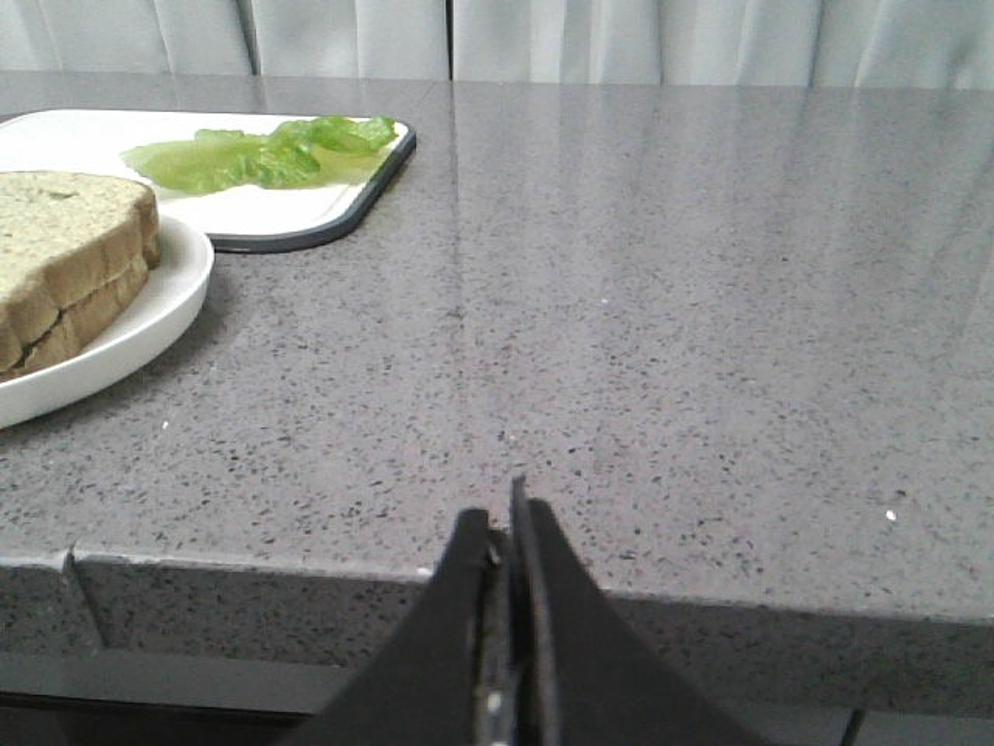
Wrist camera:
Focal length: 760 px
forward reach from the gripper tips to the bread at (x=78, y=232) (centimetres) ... 19.5
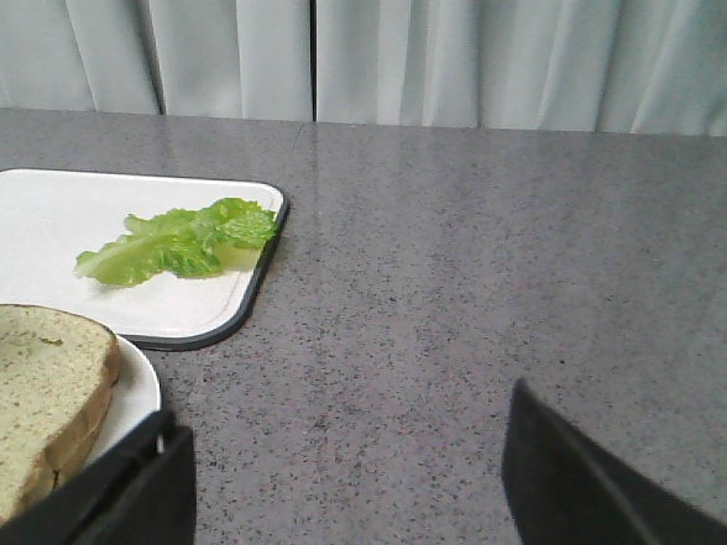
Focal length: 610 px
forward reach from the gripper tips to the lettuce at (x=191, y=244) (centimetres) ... 36.1
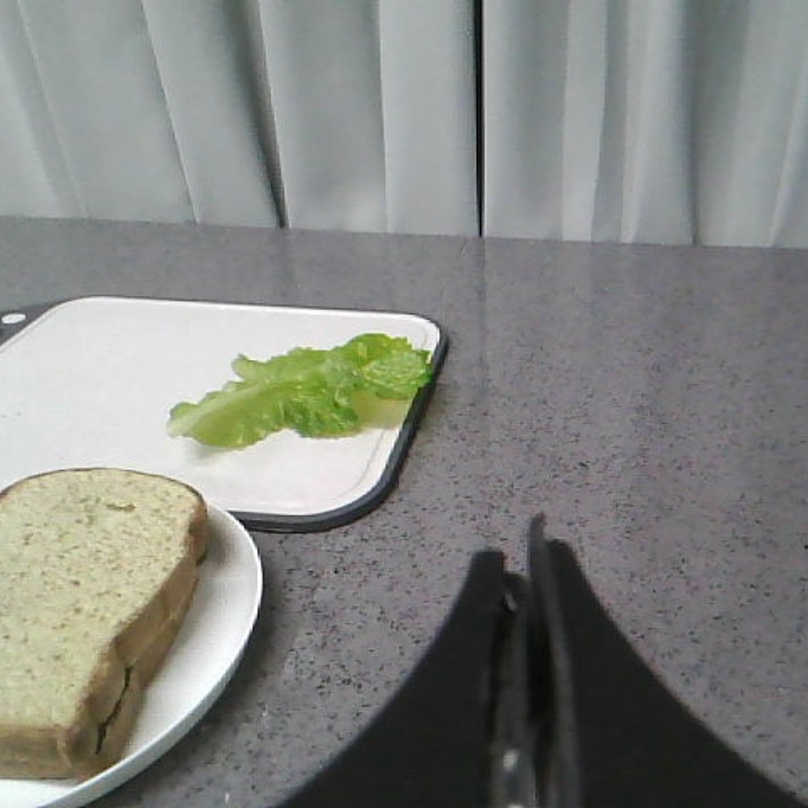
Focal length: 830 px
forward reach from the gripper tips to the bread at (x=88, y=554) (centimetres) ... 21.0
